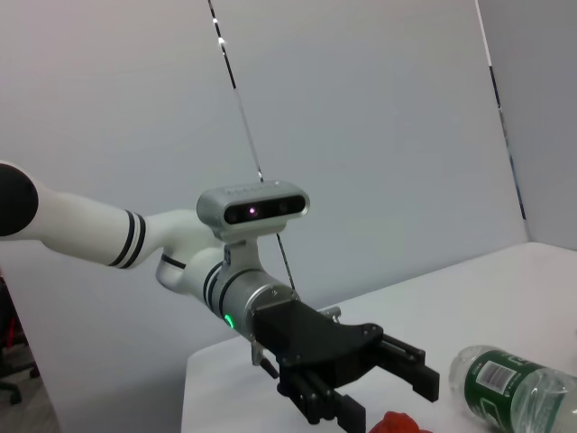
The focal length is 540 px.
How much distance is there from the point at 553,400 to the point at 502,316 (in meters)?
0.290

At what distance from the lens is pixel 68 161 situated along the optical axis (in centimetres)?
79.8

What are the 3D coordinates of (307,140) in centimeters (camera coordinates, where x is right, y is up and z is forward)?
(2.1, 12.3, 86.1)

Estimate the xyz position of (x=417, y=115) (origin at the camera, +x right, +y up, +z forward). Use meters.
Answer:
(0.198, 0.164, 0.880)

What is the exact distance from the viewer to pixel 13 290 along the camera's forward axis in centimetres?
80.3

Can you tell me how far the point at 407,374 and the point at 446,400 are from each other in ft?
0.559

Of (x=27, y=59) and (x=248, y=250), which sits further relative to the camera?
(x=27, y=59)

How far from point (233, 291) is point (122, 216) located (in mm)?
141

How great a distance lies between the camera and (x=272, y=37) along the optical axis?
2.707 feet

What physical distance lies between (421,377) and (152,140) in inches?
22.65

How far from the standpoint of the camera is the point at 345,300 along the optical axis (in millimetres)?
891

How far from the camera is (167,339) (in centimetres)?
85.1

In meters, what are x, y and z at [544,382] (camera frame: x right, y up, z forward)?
(0.183, -0.120, 0.404)

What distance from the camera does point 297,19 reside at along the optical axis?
32.51 inches

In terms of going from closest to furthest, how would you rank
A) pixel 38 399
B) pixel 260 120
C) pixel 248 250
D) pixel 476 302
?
pixel 248 250
pixel 476 302
pixel 260 120
pixel 38 399

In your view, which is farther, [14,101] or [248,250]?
[14,101]

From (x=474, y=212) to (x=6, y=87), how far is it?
29.13 inches

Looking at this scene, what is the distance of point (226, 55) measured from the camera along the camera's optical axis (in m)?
0.818

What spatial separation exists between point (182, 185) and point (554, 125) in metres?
0.549

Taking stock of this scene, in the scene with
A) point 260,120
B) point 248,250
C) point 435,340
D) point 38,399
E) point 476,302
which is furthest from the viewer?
point 38,399

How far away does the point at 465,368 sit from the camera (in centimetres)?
46.8

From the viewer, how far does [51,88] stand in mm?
781
